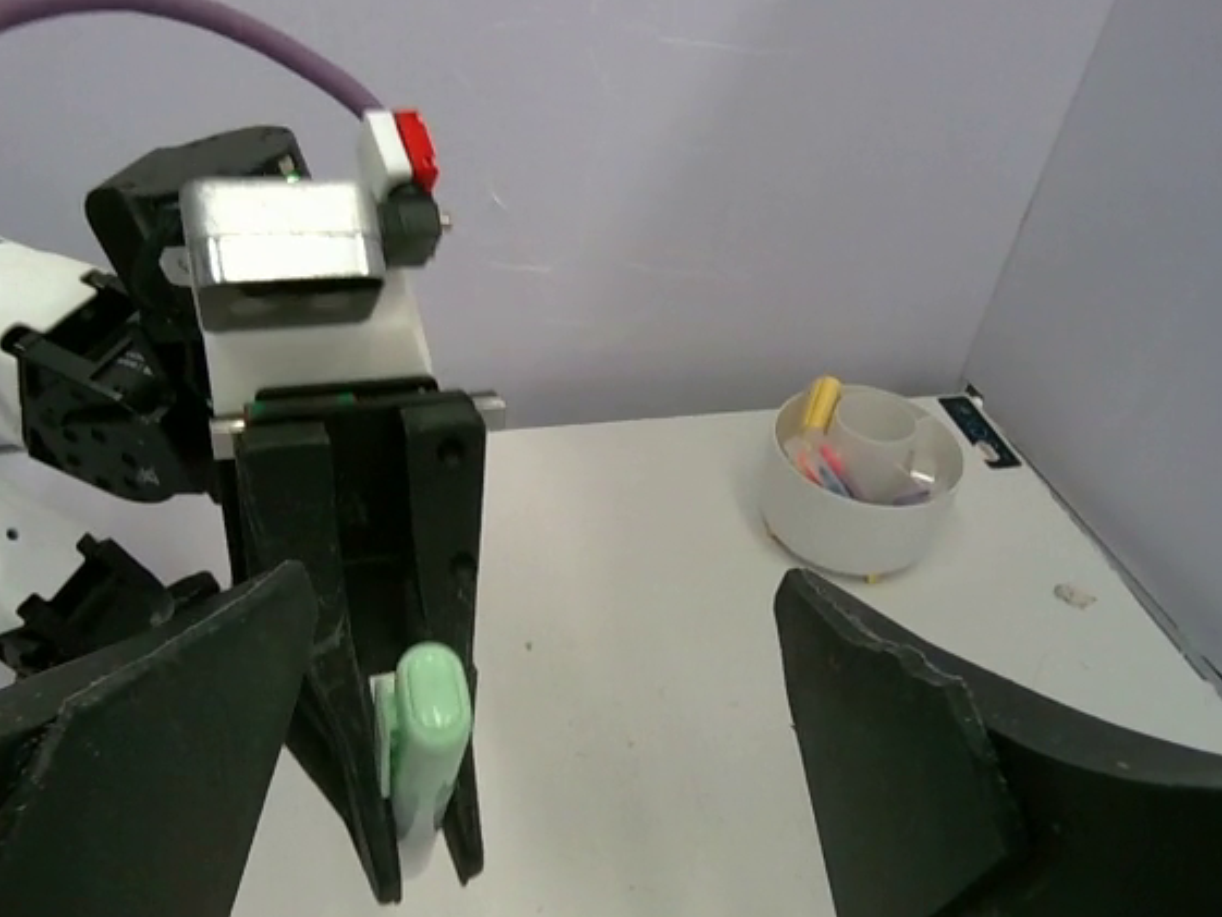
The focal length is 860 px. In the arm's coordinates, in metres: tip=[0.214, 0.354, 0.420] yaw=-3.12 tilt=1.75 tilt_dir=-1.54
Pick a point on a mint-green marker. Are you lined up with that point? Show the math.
Mint-green marker: pixel (421, 698)
Where the gripper would land, going straight down: below the picture
Gap right in the picture ≈ -0.024 m
Gap up in the picture ≈ 0.001 m
Picture right, in the arm's axes = (cos(yaw), sin(yaw)) = (cos(-3.12), sin(-3.12)) = (-1.000, -0.022)
Picture up, in the arm's axes = (-sin(yaw), cos(yaw)) = (0.022, -1.000)
Move = gap right · picture right + gap up · picture up = -0.024 · (-1.000, -0.022) + 0.001 · (0.022, -1.000) = (0.024, 0.000) m
Goal = tip + move = (0.214, 0.354) + (0.024, 0.000) = (0.238, 0.354) m
Distance to move = √(0.024² + 0.000²) = 0.024 m
Lined up (within 0.02 m)? 0.024 ≥ 0.02, so no
